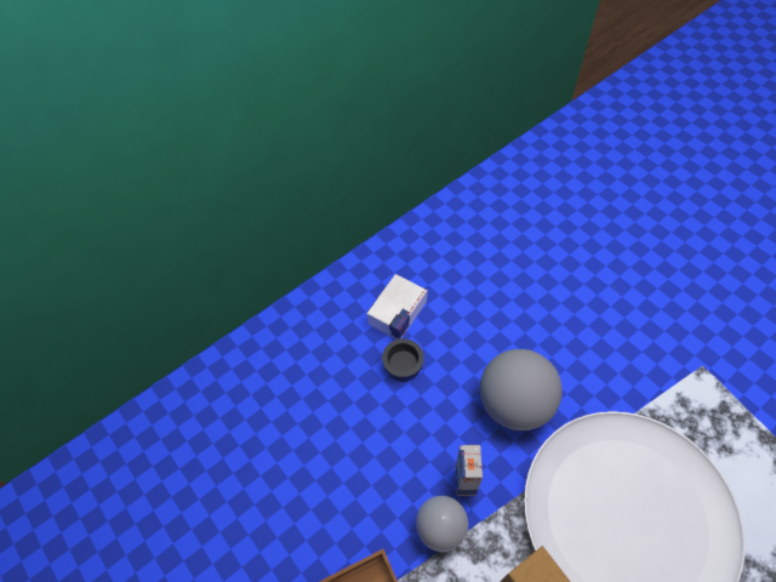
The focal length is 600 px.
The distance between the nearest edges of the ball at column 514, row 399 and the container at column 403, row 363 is 0.054 m.
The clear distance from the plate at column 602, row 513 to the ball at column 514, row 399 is 0.011 m.
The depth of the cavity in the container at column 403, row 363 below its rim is 0.013 m.
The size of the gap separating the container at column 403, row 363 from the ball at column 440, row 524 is 0.105 m.
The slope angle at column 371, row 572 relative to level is 0°.
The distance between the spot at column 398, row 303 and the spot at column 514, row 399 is 0.147 m.
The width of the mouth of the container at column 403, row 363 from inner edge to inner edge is 0.028 m.
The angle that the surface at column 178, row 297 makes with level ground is 90°.
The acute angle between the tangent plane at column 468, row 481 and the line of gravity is 2°.
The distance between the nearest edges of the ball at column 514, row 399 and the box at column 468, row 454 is 0.034 m.
